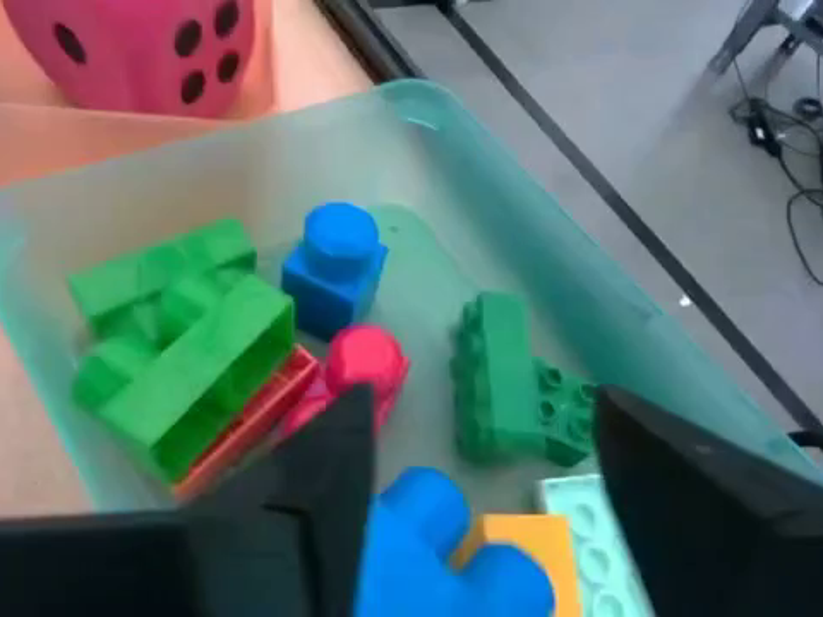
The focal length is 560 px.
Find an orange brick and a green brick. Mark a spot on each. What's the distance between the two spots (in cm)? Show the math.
Orange brick: at (535, 532), depth ≈ 17.7 cm
Green brick: at (129, 280), depth ≈ 18.9 cm
Difference in the image plane ≈ 15.9 cm
Depth difference = 18.9 - 17.7 = 1.2 cm
Distance = √(difference in the image plane² + depth difference²) = √(15.9² + 1.2²) = 15.9 cm
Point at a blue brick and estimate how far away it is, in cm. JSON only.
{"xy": [335, 263], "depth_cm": 19.2}
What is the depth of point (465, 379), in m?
0.231
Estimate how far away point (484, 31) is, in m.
1.973
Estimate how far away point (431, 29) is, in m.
1.887
